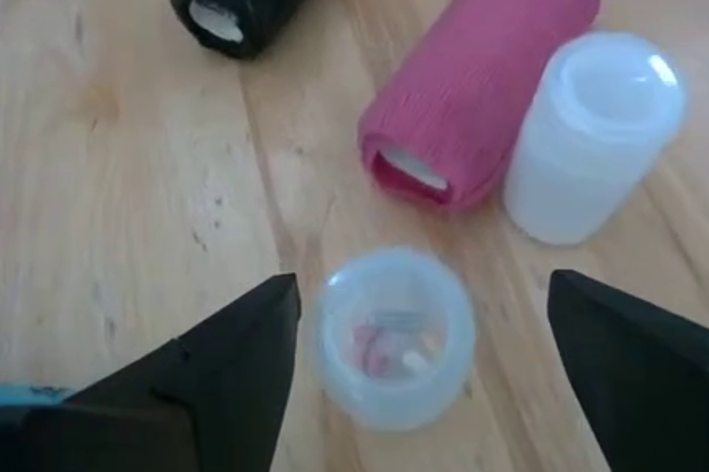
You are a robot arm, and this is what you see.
Input: Which direction, right or left, gets the white bottle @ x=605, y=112 over to the pink roll?
Output: Left.
Input: Estimate the width of the white bottle: is it below 4.3 cm? Reply YES or NO.
Output: YES.
